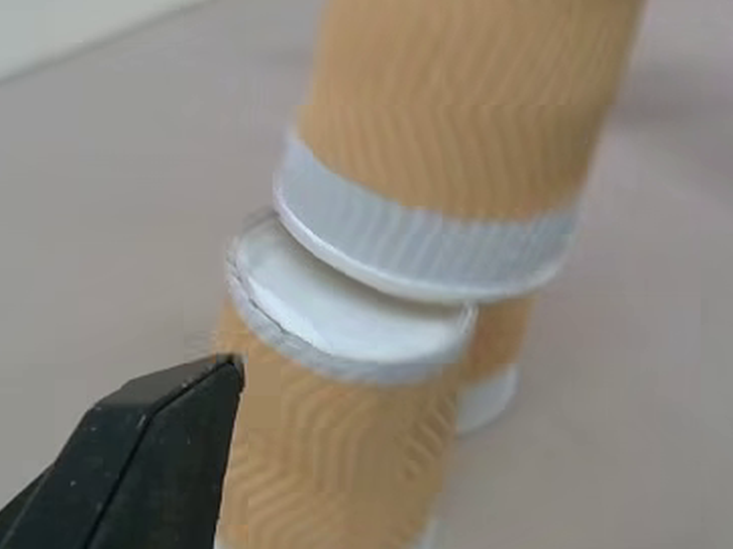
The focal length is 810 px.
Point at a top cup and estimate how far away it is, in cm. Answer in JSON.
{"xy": [463, 71], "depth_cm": 14.5}
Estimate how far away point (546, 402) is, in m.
0.274
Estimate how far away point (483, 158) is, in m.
0.154
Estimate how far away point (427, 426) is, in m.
0.177
